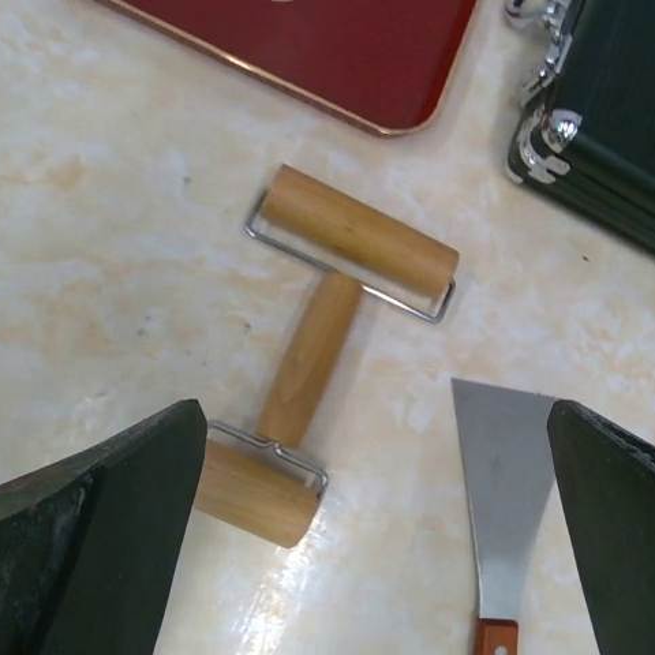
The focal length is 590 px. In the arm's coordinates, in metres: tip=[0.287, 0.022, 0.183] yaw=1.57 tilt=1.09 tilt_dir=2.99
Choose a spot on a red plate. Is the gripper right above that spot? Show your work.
Red plate: at (356, 53)
Going straight down, the gripper lands at: (298, 429)
Error right in the image ≈ 0.029 m
Error up in the image ≈ 0.219 m
Image right, in the arm's axes = (cos(yaw), sin(yaw)) = (cos(1.57), sin(1.57)) = (0.001, 1.000)
Image up, in the arm's axes = (-sin(yaw), cos(yaw)) = (-1.000, 0.001)
Move = error right * image right + error up * image up = 0.029 * (0.001, 1.000) + 0.219 * (-1.000, 0.001) = (-0.219, 0.029) m
Target = tip + move = (0.287, 0.022) + (-0.219, 0.029) = (0.068, 0.051) m
Distance to move = sqrt((-0.219)^2 + 0.029^2) = 0.221 m
Lined up (within 0.02 m)? 0.221 >= 0.02, so no
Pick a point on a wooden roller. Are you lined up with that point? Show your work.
Wooden roller: at (313, 210)
Going straight down, the gripper lands at: (298, 429)
Error right in the image ≈ 0.003 m
Error up in the image ≈ 0.109 m
Image right, in the arm's axes = (cos(yaw), sin(yaw)) = (cos(1.57), sin(1.57)) = (0.001, 1.000)
Image up, in the arm's axes = (-sin(yaw), cos(yaw)) = (-1.000, 0.001)
Move = error right * image right + error up * image up = 0.003 * (0.001, 1.000) + 0.109 * (-1.000, 0.001) = (-0.109, 0.003) m
Target = tip + move = (0.287, 0.022) + (-0.109, 0.003) = (0.178, 0.025) m
Distance to move = sqrt((-0.109)^2 + 0.003^2) = 0.109 m
Lined up (within 0.02 m)? 0.109 >= 0.02, so no
